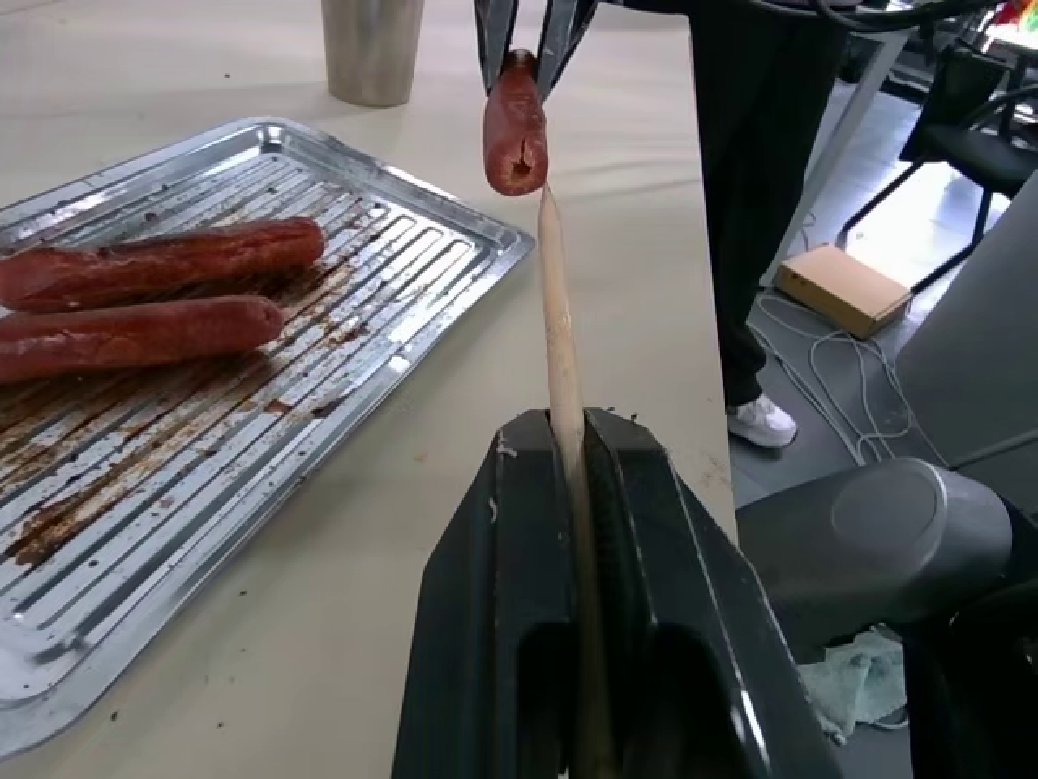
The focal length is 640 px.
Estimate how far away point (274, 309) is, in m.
0.187
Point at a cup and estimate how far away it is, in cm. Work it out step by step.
Location: (372, 46)
Endpoints: (325, 53), (416, 53)
Size in the image = 416 - 325 = 91 px
True size ≈ 4.9 cm
Depth = focal length * true size / size in the image = 640 * 4.9 / 91 = 34.5 cm
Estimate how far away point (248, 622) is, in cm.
13.2
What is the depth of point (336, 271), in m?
0.229
